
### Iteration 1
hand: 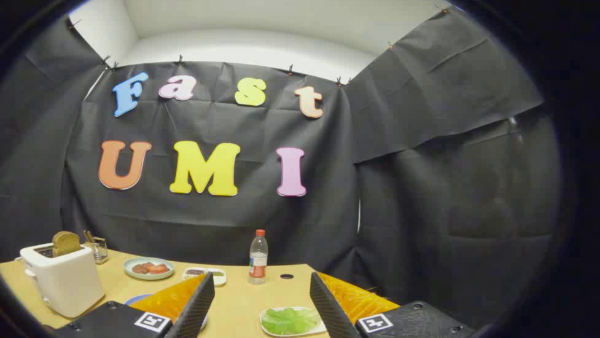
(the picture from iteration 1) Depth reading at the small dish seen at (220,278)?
The small dish seen at (220,278) sits 0.548 m from the camera.

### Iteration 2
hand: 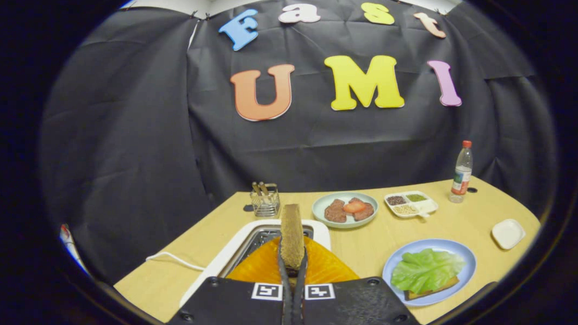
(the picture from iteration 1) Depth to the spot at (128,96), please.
The spot at (128,96) is at a depth of 0.790 m.
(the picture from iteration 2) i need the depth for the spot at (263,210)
The scene depth at the spot at (263,210) is 0.526 m.
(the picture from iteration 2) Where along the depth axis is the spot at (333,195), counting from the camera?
The spot at (333,195) is at a depth of 0.606 m.
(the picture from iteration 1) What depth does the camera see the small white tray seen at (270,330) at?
Relative to the camera, the small white tray seen at (270,330) sits at a depth of 0.281 m.
